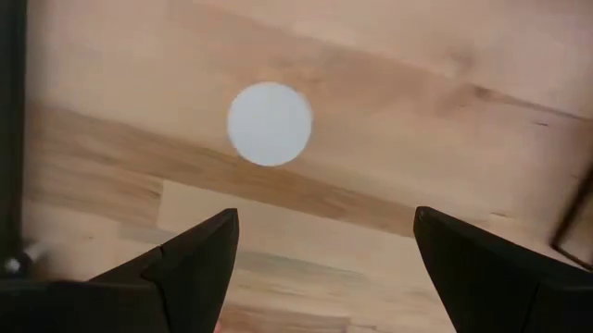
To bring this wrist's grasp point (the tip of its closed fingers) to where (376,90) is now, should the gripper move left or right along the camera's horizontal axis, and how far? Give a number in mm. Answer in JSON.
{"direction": "right", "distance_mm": 48}

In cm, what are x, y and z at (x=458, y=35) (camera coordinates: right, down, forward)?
(11.7, -9.9, 21.9)

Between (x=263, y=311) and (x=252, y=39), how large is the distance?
230 millimetres

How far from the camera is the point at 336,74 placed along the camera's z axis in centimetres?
22.3

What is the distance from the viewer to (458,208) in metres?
0.253

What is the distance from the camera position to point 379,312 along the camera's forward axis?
0.276 metres

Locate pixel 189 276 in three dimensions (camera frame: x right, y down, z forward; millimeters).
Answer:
(-26, 25, 71)

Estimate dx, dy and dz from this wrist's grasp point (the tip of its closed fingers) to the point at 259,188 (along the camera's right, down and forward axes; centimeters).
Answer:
(-4.2, -0.4, 13.3)

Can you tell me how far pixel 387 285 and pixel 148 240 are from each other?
0.695 feet

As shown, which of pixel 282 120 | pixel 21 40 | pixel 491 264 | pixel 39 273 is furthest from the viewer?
pixel 39 273

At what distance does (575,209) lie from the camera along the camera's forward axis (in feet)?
0.840

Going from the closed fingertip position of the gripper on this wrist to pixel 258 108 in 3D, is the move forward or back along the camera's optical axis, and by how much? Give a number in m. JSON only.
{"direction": "forward", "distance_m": 0.050}

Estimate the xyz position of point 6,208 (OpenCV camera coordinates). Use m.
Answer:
(-0.234, 0.031, 0.237)

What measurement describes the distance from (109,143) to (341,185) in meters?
0.184

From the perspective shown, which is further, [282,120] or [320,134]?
[320,134]

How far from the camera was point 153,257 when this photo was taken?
0.070 meters

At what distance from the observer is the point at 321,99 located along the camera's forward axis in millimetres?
227

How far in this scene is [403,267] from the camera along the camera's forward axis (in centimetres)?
26.6

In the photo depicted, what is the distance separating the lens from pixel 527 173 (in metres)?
0.247

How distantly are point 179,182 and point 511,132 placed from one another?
0.269 m

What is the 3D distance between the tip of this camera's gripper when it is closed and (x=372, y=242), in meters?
0.164

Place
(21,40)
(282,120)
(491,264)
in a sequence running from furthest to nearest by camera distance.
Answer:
(21,40), (282,120), (491,264)

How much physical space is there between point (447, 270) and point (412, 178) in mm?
169

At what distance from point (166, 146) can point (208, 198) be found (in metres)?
0.052

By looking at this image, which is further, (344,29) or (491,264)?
(344,29)

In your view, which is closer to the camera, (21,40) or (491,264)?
(491,264)

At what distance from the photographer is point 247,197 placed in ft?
0.801
